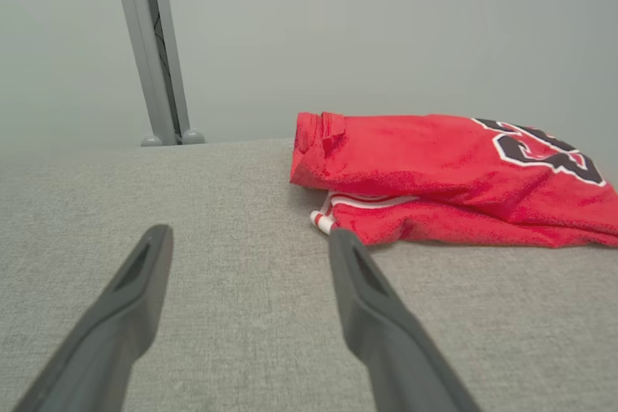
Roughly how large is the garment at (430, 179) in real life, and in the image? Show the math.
Actual size ≈ 21.0 cm
Edges: (290, 177), (608, 183)
Size in pixels = √((608 - 290)² + (183 - 177)²) = 318 px
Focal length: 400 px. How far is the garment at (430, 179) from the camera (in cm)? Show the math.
Depth = focal length · actual size / size in pixels = 400 · 21.0 / 318 = 26.4 cm
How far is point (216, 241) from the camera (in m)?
0.253
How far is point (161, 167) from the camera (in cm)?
35.3
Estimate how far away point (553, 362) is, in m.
0.176
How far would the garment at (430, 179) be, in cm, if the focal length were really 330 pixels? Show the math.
Depth = focal length · actual size / size in pixels = 330 · 21.0 / 318 = 21.8 cm
